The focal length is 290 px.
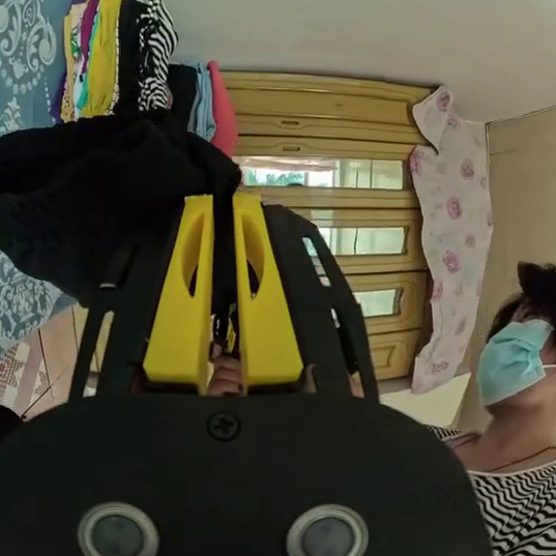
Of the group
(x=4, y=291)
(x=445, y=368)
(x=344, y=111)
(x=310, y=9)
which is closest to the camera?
(x=4, y=291)

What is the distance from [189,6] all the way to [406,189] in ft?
8.060

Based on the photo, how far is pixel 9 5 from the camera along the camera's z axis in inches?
13.09

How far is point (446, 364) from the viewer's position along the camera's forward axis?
3.200 meters

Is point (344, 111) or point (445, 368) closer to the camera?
point (344, 111)

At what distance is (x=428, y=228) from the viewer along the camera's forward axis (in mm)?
2748

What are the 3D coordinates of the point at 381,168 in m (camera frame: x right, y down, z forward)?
(1.024, -0.993, 2.609)

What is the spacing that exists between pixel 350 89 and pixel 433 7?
1.220m

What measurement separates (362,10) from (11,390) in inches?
134.75

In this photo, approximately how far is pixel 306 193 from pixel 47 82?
86.80 inches

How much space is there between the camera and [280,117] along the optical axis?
7.394 feet

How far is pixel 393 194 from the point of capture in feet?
8.846

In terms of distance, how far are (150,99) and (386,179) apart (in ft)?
7.863

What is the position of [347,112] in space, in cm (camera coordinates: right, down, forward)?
(68.2, -144.3, 234.3)

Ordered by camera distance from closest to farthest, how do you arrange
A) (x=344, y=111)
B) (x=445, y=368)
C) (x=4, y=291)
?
1. (x=4, y=291)
2. (x=344, y=111)
3. (x=445, y=368)

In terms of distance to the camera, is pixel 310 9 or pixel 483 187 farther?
pixel 483 187

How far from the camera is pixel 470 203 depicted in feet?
9.154

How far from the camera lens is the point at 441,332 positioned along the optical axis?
9.974ft

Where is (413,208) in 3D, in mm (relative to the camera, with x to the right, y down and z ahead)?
(1383, -629, 2768)

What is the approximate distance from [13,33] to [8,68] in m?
0.121

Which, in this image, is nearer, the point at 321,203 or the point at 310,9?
the point at 310,9

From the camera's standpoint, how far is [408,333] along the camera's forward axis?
10.268 ft

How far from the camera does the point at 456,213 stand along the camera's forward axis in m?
2.775
